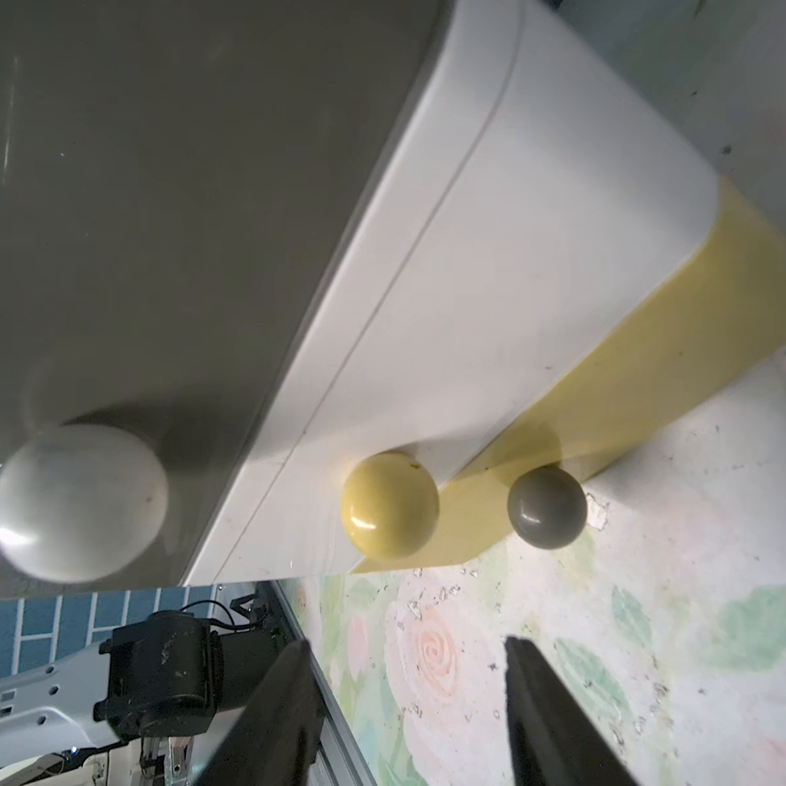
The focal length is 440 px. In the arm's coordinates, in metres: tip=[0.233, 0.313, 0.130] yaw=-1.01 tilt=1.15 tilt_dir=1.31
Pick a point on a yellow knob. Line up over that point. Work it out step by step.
Yellow knob: pixel (388, 505)
Spot straight below the gripper: (680, 613)
Gap right in the image ≈ -0.015 m
Gap up in the image ≈ 0.032 m
Image right, in the arm's axes = (cos(yaw), sin(yaw)) = (cos(-1.01), sin(-1.01)) = (0.532, -0.847)
Image up, in the arm's axes = (-sin(yaw), cos(yaw)) = (0.847, 0.532)
Move = gap right · image right + gap up · image up = -0.015 · (0.532, -0.847) + 0.032 · (0.847, 0.532) = (0.019, 0.030) m
New position = tip + move = (0.233, 0.313) + (0.019, 0.030) = (0.252, 0.343) m
Distance to move = √(0.019² + 0.030²) = 0.036 m
Lined up before the move (within 0.02 m)? 0.036 ≥ 0.02, so no
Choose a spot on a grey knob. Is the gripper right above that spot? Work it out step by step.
Grey knob: pixel (545, 507)
Spot straight below the gripper: (680, 613)
Gap right in the image ≈ -0.018 m
Gap up in the image ≈ 0.034 m
Image right, in the arm's axes = (cos(yaw), sin(yaw)) = (cos(-1.01), sin(-1.01)) = (0.532, -0.847)
Image up, in the arm's axes = (-sin(yaw), cos(yaw)) = (0.847, 0.532)
Move = gap right · image right + gap up · image up = -0.018 · (0.532, -0.847) + 0.034 · (0.847, 0.532) = (0.019, 0.033) m
New position = tip + move = (0.233, 0.313) + (0.019, 0.033) = (0.252, 0.346) m
Distance to move = √(0.019² + 0.033²) = 0.038 m
Lined up (within 0.02 m)? 0.038 ≥ 0.02, so no
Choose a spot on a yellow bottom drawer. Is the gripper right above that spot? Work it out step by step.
Yellow bottom drawer: pixel (714, 306)
Spot straight below the gripper: (680, 613)
Gap right in the image ≈ 0.046 m
Gap up in the image ≈ 0.076 m
Image right, in the arm's axes = (cos(yaw), sin(yaw)) = (cos(-1.01), sin(-1.01)) = (0.532, -0.847)
Image up, in the arm's axes = (-sin(yaw), cos(yaw)) = (0.847, 0.532)
Move = gap right · image right + gap up · image up = 0.046 · (0.532, -0.847) + 0.076 · (0.847, 0.532) = (0.089, 0.001) m
New position = tip + move = (0.233, 0.313) + (0.089, 0.001) = (0.322, 0.314) m
Distance to move = √(0.089² + 0.001²) = 0.089 m
Lined up (within 0.02 m)? 0.089 ≥ 0.02, so no
